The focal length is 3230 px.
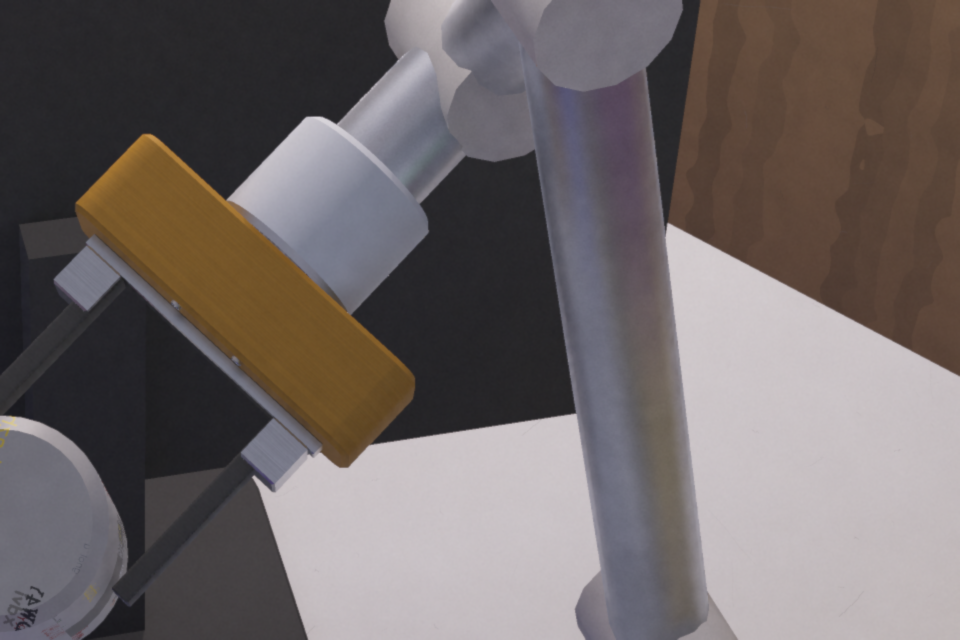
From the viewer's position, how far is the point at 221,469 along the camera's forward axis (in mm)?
1780

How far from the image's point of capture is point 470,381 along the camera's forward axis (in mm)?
1670

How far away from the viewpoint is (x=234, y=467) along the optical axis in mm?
1329

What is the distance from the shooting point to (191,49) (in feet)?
4.825

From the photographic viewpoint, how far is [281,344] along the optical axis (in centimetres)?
131.9

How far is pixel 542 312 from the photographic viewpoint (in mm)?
1651

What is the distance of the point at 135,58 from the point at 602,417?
0.885ft

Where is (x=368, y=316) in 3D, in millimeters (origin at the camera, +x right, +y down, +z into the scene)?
(-56, -2, 1618)

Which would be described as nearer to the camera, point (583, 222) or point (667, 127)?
point (583, 222)

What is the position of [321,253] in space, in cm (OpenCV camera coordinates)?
(-6.5, -2.7, 132.3)

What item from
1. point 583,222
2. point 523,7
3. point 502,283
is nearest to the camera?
point 523,7

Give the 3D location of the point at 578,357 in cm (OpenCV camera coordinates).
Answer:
(4.2, 1.6, 139.3)

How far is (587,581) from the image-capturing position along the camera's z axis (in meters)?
1.751

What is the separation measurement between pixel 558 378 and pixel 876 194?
0.636 m

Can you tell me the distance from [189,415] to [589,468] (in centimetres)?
26.3

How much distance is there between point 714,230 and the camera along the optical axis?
2.384m

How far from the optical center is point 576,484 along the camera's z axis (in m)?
1.805

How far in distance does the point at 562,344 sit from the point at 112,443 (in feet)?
0.796

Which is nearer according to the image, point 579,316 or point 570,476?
point 579,316

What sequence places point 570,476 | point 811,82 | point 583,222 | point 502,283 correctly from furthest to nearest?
point 811,82, point 570,476, point 502,283, point 583,222

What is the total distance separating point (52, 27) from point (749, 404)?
22.63 inches

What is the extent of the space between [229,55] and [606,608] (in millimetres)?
324

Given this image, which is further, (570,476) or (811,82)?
(811,82)
